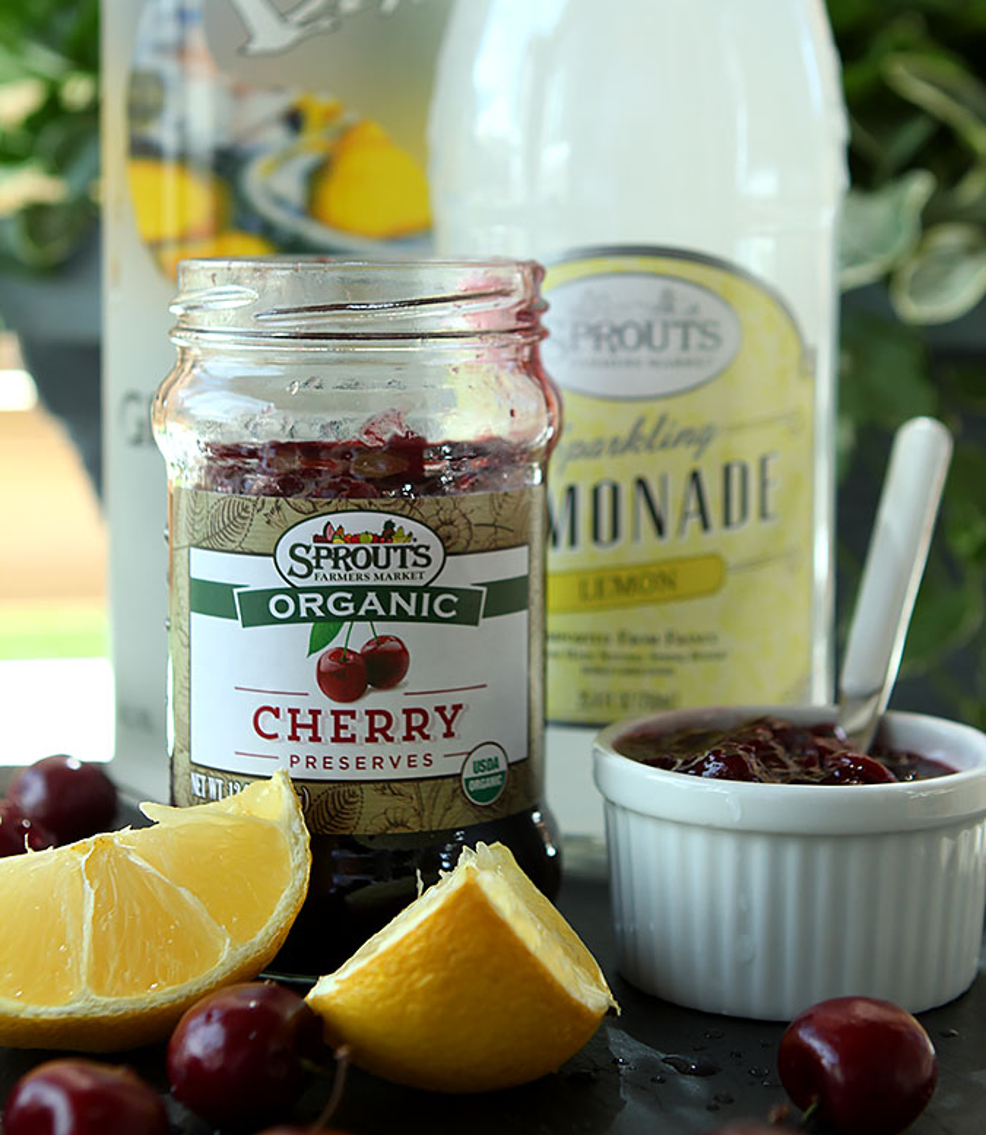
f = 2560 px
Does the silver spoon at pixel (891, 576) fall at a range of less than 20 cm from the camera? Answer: no
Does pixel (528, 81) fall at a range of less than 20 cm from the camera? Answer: no
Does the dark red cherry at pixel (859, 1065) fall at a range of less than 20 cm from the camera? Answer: no
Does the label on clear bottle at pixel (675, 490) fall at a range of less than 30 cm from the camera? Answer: no
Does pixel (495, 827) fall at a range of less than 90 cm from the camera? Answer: yes
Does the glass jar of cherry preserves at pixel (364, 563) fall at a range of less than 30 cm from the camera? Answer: no
